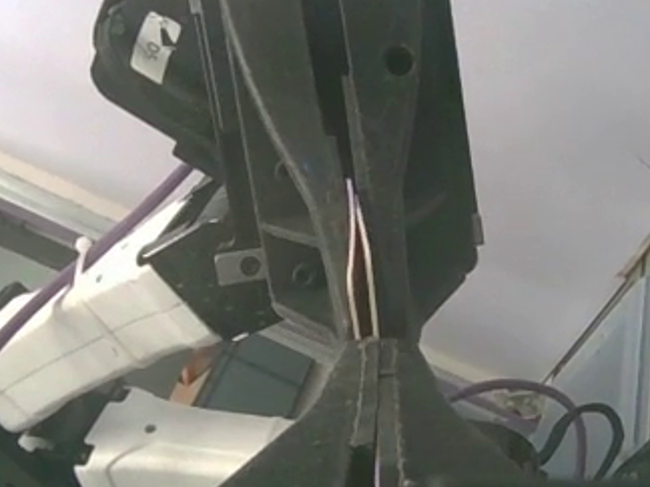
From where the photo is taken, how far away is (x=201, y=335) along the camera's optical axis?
0.404m

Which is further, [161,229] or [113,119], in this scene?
[113,119]

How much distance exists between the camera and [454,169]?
0.250 m

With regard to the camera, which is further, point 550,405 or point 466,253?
point 550,405

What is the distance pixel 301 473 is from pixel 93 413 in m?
0.463

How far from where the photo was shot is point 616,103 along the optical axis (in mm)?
638

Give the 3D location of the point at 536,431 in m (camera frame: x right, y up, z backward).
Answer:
(0.196, -0.174, -0.790)

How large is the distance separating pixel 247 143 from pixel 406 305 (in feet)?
0.269

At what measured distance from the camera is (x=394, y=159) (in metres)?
0.205

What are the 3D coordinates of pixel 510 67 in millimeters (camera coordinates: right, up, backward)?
(141, 133, -649)

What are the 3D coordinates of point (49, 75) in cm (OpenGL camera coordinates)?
(-24.5, 15.1, -79.9)

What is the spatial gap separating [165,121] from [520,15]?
361mm

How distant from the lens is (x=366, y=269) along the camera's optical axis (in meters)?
0.189

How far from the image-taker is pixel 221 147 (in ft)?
0.854

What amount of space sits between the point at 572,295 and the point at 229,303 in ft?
1.566

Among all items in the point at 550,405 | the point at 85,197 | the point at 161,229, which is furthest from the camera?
the point at 85,197

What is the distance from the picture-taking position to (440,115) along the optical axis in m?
0.247

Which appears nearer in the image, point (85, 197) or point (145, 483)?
point (145, 483)

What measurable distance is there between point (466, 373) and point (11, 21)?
0.534 m

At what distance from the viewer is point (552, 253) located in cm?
75.4

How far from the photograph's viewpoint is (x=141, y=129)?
80.7 cm

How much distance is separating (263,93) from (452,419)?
0.445 ft

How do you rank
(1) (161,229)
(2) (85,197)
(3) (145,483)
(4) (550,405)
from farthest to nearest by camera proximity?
1. (2) (85,197)
2. (4) (550,405)
3. (3) (145,483)
4. (1) (161,229)
